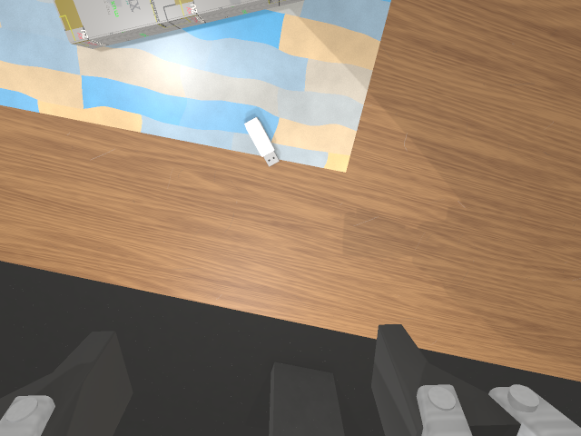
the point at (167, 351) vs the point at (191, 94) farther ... The point at (167, 351)
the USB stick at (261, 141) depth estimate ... 32 cm
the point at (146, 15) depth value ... 26 cm
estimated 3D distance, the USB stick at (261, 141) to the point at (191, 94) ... 8 cm
